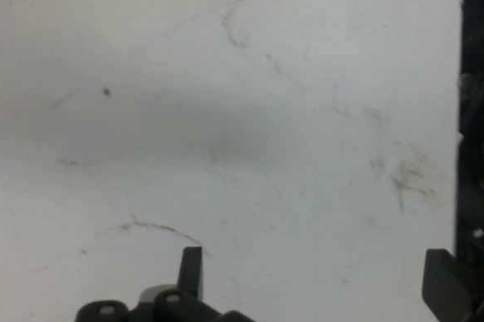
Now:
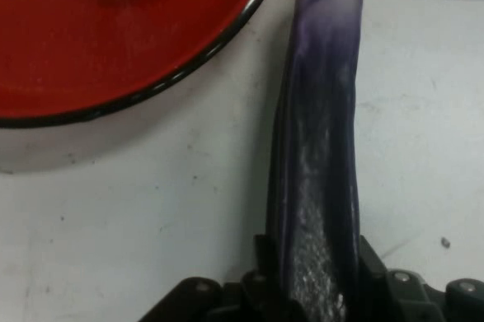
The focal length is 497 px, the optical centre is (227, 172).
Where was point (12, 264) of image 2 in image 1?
out of view
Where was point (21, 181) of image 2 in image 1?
out of view
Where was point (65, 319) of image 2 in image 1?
out of view
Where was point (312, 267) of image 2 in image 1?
out of view
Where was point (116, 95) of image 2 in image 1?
out of view
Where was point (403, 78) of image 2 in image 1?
out of view
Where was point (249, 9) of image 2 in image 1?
out of view
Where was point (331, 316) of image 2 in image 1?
out of view
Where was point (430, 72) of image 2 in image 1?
out of view
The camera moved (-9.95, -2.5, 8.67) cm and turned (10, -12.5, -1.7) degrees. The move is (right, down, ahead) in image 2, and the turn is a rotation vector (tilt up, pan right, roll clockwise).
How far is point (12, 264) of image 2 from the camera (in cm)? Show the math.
In image 1: out of view, so can't triangulate
Depth by eye ≈ 23.3 cm
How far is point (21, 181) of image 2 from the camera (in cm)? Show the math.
In image 1: out of view, so can't triangulate
Depth by eye ≈ 24.0 cm
